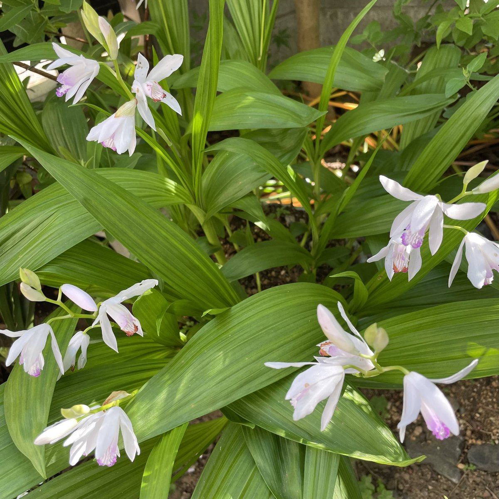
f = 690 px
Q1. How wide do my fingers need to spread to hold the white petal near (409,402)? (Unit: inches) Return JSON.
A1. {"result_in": 0.4}

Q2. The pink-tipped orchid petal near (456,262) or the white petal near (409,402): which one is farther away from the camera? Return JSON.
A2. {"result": "pink-tipped orchid petal"}

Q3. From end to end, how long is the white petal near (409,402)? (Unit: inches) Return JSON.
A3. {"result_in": 1.5}

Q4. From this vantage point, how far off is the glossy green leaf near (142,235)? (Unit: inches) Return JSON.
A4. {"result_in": 20.6}

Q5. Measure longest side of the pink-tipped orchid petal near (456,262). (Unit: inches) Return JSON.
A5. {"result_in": 1.4}

